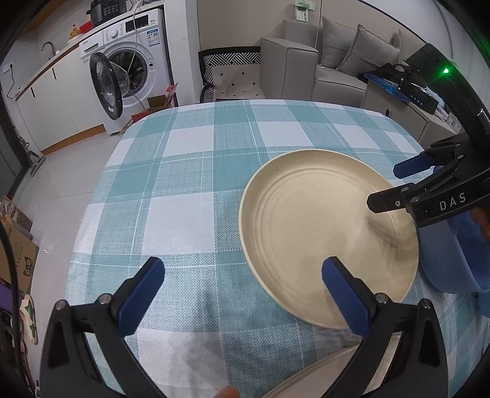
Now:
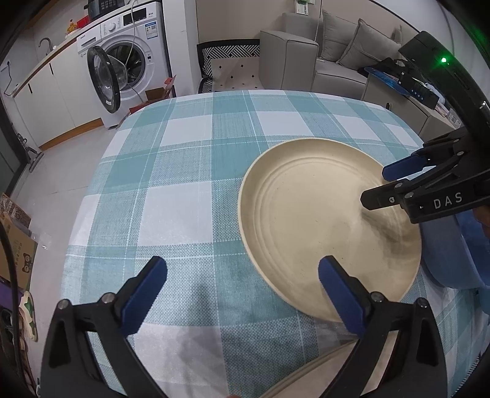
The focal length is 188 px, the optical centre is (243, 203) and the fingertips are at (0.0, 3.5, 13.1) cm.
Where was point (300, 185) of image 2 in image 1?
[300, 196]
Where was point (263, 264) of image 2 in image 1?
[263, 273]
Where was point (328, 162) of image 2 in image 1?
[327, 172]
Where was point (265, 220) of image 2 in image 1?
[265, 230]
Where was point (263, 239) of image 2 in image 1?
[264, 249]
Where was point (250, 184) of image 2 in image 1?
[251, 195]
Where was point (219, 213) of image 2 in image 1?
[220, 224]
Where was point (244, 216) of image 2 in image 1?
[245, 227]
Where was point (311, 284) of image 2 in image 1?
[310, 291]
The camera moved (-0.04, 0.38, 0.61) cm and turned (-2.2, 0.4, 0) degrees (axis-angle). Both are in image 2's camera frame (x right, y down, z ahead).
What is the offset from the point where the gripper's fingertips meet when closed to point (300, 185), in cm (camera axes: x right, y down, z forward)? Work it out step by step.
Same point in image 1: (300, 196)
Lens distortion: small
Without the rotation = (300, 196) rotated by (2.2, -0.4, 0) degrees = (299, 189)
Parallax in y = 189 − 185 = 4 px, too small to triangulate
Estimated depth ≈ 18.9 cm
Right of the camera ≈ 5.9 cm
Down from the camera ≈ -1.9 cm
Offset = (right, down, depth) − fingertips = (5.9, -1.9, 18.9) − (0.0, 3.5, 13.1) = (5.9, -5.4, 5.8) cm
Between the fingers? no
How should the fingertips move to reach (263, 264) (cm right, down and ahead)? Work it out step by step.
Same point in image 1: (263, 273)
Lens distortion: small
Without the rotation = (263, 273) rotated by (2.2, -0.4, 0) degrees = (261, 265)
Parallax in x = 261 − 263 = -2 px, too small to triangulate
Estimated depth ≈ 13.2 cm
Right of the camera ≈ 1.5 cm
Down from the camera ≈ 4.5 cm
Offset = (right, down, depth) − fingertips = (1.5, 4.5, 13.2) − (0.0, 3.5, 13.1) = (1.5, 1.0, 0.1) cm
Between the fingers? yes
